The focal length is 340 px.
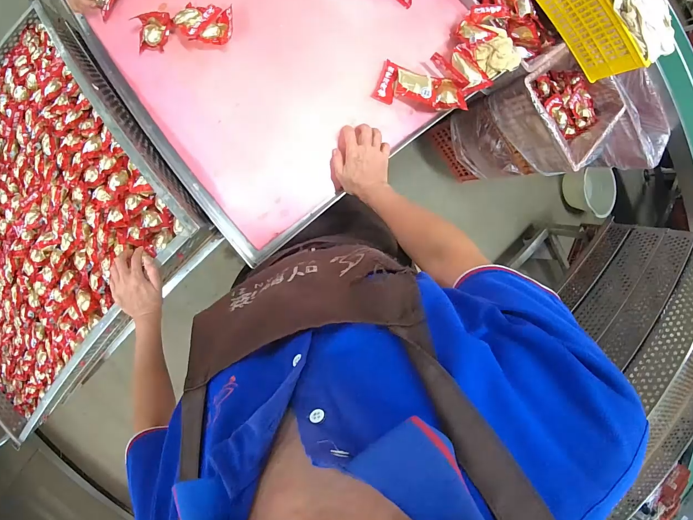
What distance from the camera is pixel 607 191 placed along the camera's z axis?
1.557 m

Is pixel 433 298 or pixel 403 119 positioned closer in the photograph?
pixel 433 298

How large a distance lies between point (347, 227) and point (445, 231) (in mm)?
299

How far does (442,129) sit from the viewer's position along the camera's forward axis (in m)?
1.302

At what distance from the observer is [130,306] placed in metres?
0.514

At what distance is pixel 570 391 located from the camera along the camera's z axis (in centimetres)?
15.1

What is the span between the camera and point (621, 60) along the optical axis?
0.593 metres

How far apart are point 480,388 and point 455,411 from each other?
20mm

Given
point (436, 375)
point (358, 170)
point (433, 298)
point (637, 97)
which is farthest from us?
point (637, 97)

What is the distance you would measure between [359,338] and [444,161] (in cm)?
140.1

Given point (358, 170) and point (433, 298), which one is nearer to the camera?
point (433, 298)

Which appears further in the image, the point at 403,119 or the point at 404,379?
the point at 403,119

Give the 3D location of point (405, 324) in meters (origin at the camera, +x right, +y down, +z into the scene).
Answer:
(0.039, 0.043, 0.221)

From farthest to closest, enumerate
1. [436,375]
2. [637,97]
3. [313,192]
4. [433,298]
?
[637,97] → [313,192] → [433,298] → [436,375]

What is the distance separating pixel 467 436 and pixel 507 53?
0.836 meters

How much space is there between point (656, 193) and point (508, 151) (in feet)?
6.525

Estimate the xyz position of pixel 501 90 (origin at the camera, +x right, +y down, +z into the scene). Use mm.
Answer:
(458, -495, 832)

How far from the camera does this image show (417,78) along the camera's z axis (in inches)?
24.69

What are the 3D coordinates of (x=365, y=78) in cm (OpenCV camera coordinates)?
(4.1, -38.0, 64.1)

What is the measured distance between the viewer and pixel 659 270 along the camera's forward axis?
753 millimetres

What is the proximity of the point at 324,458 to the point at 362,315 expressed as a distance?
112 mm

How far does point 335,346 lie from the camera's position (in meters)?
0.224

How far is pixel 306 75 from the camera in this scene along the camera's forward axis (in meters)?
0.625
